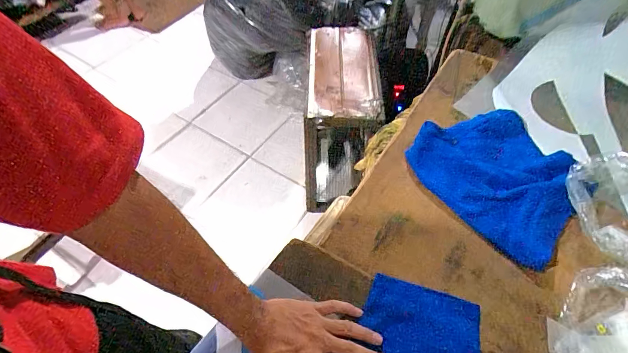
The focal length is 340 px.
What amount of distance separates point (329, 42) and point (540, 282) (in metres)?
0.937

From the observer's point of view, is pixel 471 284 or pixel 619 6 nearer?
pixel 471 284

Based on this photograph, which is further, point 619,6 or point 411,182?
point 619,6

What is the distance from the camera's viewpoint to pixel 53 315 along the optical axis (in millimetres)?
438

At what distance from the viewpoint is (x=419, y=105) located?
2.358 feet

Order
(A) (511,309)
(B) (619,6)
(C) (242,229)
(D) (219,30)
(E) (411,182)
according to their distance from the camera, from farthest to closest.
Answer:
(D) (219,30) > (C) (242,229) > (B) (619,6) > (E) (411,182) > (A) (511,309)

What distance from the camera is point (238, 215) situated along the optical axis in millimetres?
1602

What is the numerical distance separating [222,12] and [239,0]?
7.15 inches

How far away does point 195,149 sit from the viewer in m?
1.727

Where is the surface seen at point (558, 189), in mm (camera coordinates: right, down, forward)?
(402, 22, 561)

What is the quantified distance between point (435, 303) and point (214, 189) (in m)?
1.325

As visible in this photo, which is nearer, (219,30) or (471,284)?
(471,284)

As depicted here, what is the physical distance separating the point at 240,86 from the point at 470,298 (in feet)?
5.533

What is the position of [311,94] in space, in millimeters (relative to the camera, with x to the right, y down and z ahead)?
(-6, -243, 1013)

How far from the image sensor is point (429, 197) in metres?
0.593

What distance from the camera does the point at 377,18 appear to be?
1818mm

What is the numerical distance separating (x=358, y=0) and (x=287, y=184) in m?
0.952

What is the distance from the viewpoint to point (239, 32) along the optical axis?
5.292 feet

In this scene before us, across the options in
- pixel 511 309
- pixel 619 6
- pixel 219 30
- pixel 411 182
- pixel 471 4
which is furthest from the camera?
pixel 219 30

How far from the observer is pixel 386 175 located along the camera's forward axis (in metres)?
0.625

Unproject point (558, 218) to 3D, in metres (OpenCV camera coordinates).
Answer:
(0.400, 0.068, 0.557)

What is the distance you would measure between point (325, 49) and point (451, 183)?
75.8 centimetres

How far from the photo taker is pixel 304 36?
4.650 feet
